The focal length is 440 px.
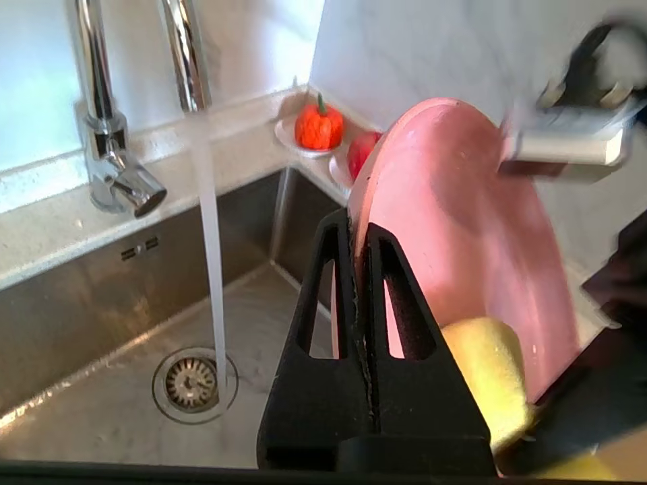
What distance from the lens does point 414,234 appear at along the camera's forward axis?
0.188 metres

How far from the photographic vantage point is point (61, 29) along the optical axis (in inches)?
16.83

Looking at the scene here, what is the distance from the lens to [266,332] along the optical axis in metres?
0.727

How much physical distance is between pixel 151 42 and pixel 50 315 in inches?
13.52

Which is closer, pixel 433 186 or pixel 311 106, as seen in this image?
pixel 433 186

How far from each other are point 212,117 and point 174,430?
1.467 feet

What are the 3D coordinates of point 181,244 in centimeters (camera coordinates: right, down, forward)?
(-19.8, 0.3, 60.4)

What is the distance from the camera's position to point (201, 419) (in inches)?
24.12

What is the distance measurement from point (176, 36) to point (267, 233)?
0.509 meters

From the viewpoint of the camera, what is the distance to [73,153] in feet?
1.671

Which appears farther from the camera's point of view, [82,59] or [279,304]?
[279,304]

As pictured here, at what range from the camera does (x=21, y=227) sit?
0.477 meters

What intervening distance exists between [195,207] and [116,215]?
98 mm

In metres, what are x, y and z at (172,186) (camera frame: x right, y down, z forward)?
(-0.201, -0.074, 0.577)

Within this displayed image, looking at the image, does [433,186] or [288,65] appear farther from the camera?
[288,65]

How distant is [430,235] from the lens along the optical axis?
19.5 cm

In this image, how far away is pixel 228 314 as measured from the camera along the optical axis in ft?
2.409

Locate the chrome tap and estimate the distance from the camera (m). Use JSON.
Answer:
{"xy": [104, 135], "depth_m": 0.450}
